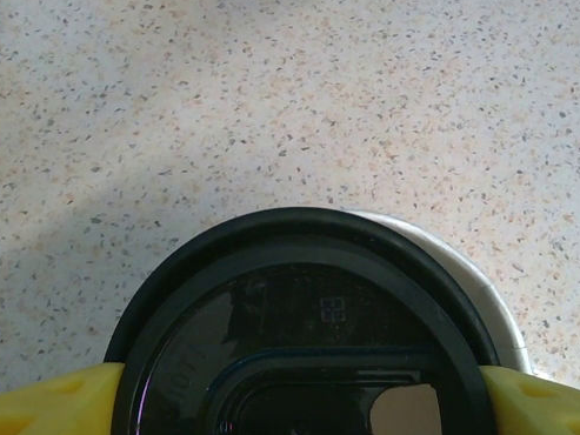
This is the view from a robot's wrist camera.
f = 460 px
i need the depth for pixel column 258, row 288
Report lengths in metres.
Approximately 0.088 metres.
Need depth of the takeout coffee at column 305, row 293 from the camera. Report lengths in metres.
Approximately 0.088 metres.
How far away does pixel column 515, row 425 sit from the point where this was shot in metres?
Approximately 0.072 metres.
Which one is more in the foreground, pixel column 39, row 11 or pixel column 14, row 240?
Pixel column 14, row 240.
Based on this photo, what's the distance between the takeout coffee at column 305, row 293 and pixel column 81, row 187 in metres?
Approximately 0.175 metres.
